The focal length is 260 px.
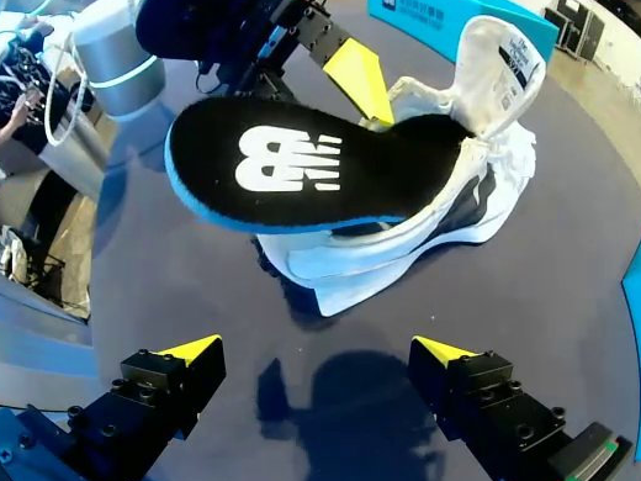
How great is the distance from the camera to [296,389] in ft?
0.576

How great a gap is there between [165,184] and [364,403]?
1.056 ft

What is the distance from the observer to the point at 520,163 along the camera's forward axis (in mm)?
173

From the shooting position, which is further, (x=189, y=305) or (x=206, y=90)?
(x=206, y=90)

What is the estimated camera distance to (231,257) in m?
0.228

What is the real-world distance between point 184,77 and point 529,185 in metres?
0.638

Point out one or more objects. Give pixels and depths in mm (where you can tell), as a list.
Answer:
- insole (301, 179): 78 mm
- white shoe (487, 153)

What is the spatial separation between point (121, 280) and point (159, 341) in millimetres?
97

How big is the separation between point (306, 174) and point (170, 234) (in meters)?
0.230

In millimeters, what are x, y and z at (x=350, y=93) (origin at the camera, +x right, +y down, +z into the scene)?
(13, -63, 98)

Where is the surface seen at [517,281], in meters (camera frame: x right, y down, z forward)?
(0.181, 0.037, 0.186)

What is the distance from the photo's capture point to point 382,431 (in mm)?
154

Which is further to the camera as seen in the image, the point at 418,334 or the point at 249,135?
the point at 418,334

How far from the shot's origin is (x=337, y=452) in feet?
0.492

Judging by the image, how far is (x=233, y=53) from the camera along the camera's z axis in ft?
0.425

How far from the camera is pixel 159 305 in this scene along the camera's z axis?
0.216 m

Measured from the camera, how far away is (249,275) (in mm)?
218
